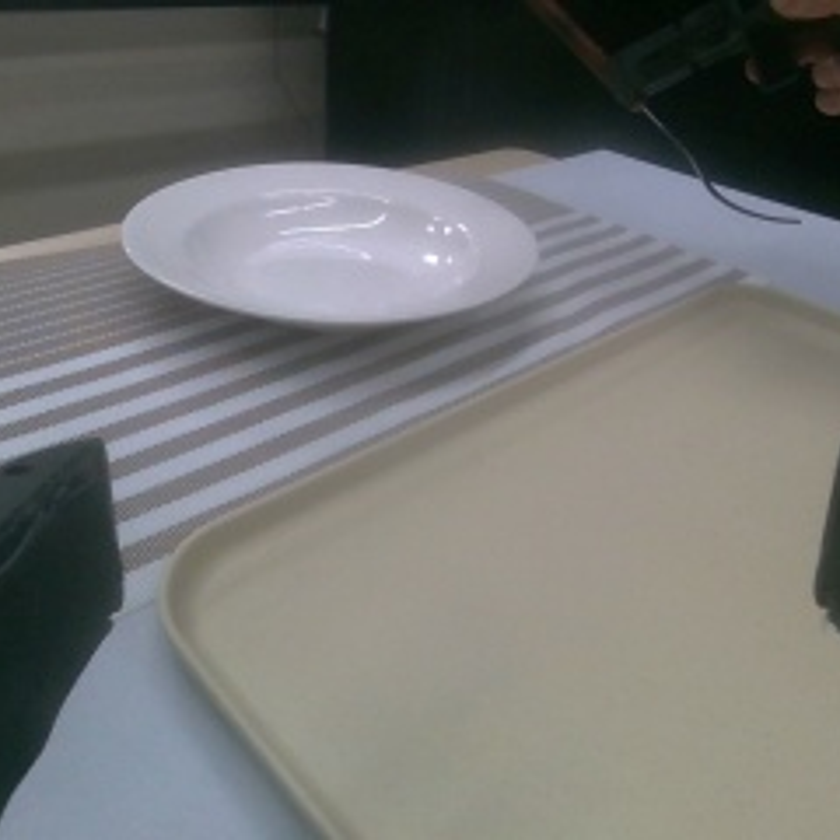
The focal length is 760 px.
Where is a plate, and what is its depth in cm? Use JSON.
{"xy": [295, 243], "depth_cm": 44.3}
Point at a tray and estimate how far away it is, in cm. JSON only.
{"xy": [512, 649], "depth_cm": 22.3}
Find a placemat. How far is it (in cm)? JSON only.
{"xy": [29, 355], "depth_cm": 33.8}
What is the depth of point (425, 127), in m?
1.477
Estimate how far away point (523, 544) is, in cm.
25.9
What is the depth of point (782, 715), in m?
0.211
